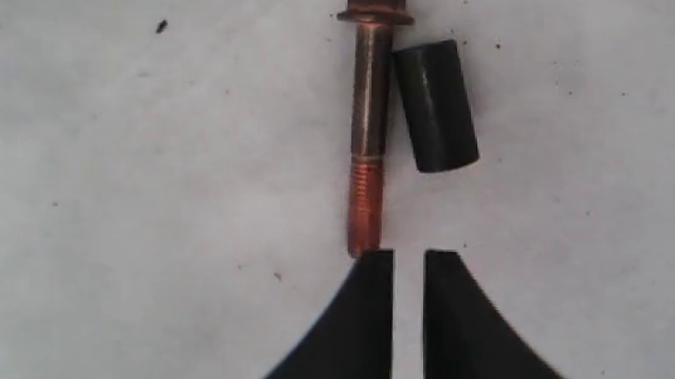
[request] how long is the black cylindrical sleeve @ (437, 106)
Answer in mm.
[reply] 33 millimetres
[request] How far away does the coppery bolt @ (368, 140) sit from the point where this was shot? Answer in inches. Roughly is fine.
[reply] 6 inches
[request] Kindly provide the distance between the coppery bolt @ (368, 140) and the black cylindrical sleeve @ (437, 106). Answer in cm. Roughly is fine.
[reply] 2 centimetres
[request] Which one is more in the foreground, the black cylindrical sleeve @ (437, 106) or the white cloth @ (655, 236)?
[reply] the black cylindrical sleeve
